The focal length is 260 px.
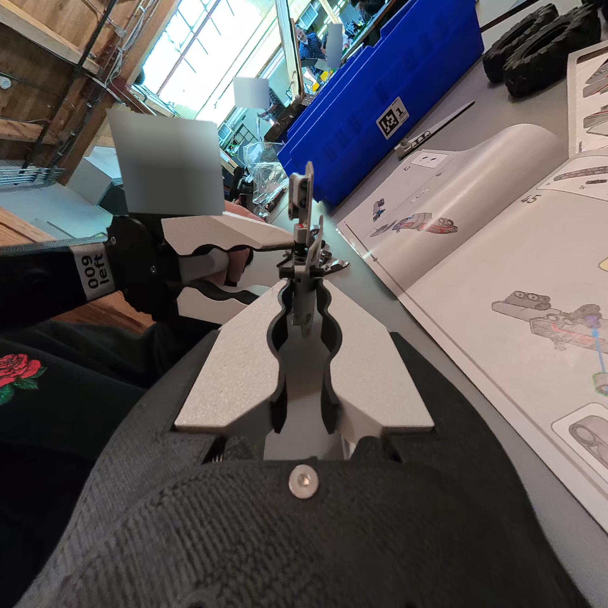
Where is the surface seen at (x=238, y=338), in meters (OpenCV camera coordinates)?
(-0.023, 0.012, 0.090)

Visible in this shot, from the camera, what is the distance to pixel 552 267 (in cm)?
12.2

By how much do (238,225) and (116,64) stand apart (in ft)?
18.05

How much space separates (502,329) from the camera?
12.3 centimetres

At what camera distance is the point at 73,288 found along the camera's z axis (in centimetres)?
17.0

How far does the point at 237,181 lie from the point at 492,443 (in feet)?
3.73

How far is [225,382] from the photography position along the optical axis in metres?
0.07

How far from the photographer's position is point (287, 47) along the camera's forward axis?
1.04 meters

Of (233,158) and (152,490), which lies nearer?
(152,490)

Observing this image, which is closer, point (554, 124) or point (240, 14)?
point (554, 124)

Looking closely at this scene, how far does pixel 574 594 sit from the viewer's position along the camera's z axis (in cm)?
4.0

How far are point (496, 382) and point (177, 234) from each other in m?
0.20

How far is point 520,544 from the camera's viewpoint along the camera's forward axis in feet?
0.15

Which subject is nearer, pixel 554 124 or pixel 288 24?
pixel 554 124

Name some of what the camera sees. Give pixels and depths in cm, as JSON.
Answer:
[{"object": "assembly", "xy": [300, 204], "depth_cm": 13.0}, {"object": "loose grey beam", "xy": [424, 138], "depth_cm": 30.5}, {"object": "open instruction booklet", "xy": [493, 296], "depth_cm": 13.5}, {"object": "blue bin", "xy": [378, 108], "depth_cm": 33.6}]

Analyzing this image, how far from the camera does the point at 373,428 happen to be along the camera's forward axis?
64mm

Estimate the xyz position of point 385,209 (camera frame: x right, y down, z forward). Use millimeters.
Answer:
(88, -102, 275)

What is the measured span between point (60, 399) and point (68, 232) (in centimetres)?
464.8
